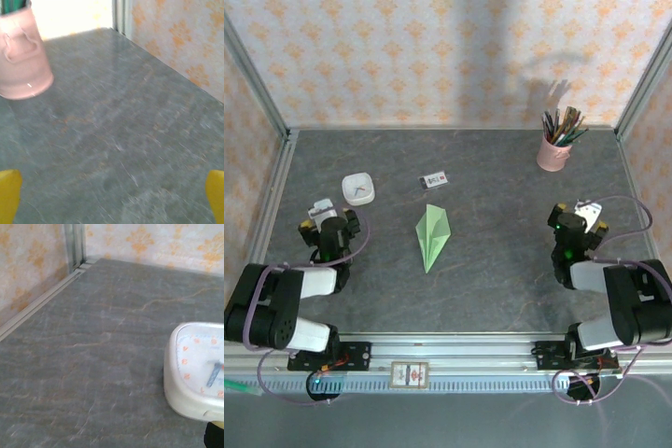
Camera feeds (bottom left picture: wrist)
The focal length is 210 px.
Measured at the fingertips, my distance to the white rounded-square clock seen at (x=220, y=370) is 14.6 centimetres.
